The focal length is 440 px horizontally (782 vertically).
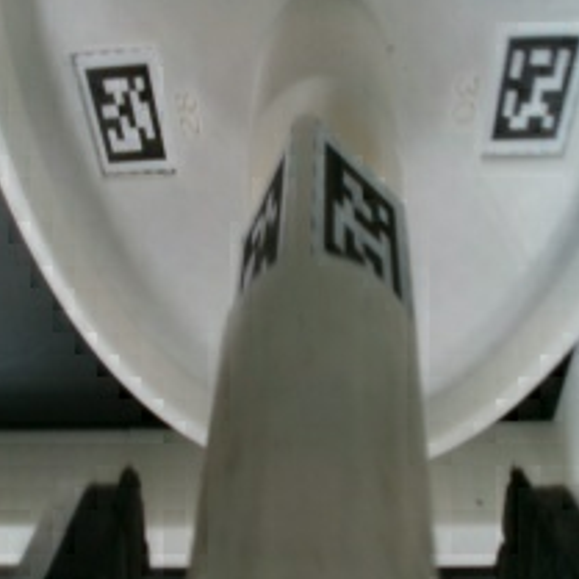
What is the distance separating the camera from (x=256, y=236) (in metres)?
0.091

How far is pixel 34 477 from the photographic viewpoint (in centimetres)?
21.6

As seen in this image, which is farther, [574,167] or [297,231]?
[574,167]

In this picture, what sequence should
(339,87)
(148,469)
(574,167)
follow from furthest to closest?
(148,469)
(574,167)
(339,87)

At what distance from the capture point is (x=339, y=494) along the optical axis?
2.47 inches

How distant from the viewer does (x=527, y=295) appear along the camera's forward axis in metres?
0.160

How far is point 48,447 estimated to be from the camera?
21.9cm

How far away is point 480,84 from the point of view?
0.420 ft

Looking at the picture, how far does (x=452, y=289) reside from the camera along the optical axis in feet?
0.531

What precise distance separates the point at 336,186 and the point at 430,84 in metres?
0.057

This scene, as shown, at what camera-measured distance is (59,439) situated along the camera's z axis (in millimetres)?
220

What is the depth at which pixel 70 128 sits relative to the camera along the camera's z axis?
144mm

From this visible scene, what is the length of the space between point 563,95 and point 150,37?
0.400ft

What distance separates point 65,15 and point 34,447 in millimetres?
141

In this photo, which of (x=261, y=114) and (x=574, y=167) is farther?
(x=574, y=167)

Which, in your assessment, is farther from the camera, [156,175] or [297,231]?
[156,175]

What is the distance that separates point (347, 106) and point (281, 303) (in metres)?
0.040

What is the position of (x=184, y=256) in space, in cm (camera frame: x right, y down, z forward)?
(-3.9, -0.7, 16.4)

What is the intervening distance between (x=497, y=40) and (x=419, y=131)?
0.025 metres

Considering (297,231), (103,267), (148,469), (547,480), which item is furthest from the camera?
(148,469)

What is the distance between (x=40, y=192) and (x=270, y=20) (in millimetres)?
83

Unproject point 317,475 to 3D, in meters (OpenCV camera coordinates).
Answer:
(0.004, 0.015, 0.064)

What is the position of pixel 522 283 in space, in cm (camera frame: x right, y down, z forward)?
(8.5, -0.1, 15.8)
